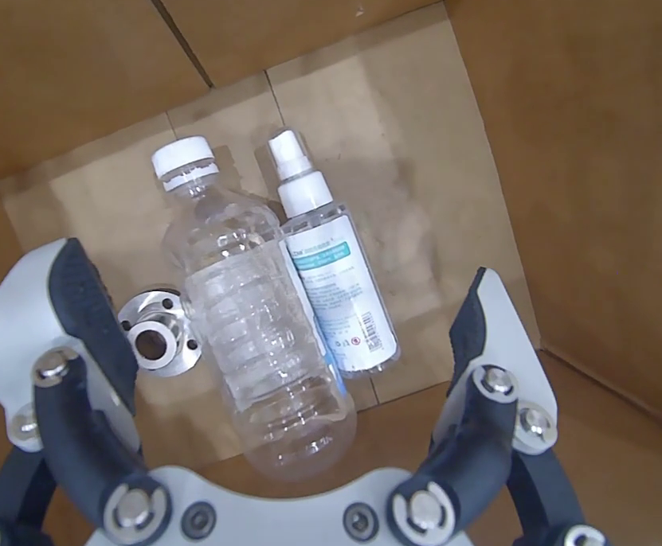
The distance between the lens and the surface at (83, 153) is 21.1 centimeters.
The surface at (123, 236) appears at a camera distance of 22.3 centimeters.
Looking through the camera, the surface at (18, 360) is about 8.0 centimeters away.
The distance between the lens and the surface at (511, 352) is 9.9 centimeters.
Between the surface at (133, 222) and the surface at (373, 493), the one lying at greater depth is the surface at (133, 222).
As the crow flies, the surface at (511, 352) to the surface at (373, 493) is 5.2 centimeters.
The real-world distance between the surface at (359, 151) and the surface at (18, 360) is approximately 20.1 centimeters.
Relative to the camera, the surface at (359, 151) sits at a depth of 23.3 centimeters.
